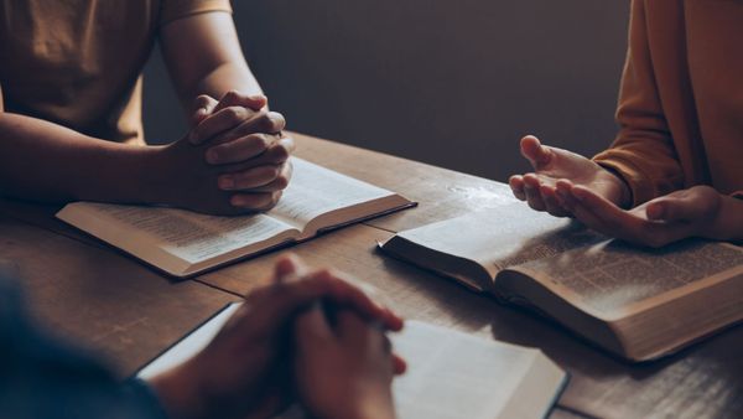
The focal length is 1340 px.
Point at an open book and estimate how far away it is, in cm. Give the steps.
Location: (233, 234)
Edge pixels: (57, 217), (411, 202)
Apparent size = √((411 - 57)² + (217 - 202)²) = 354 px
Actual size ≈ 28.0 cm
Depth = focal length · actual size / apparent size = 1340 · 28.0 / 354 = 106.0 cm
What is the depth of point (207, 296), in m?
0.946
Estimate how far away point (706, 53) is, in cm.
116.2
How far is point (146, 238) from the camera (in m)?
1.022
